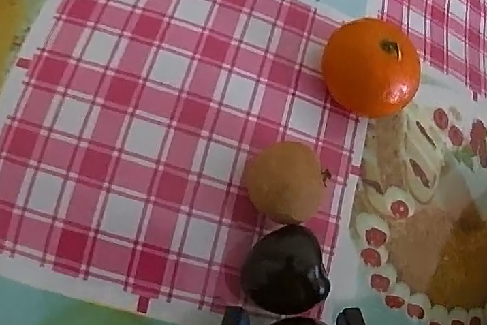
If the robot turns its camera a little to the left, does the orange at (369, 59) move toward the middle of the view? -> no
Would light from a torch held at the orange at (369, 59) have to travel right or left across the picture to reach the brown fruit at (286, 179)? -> left
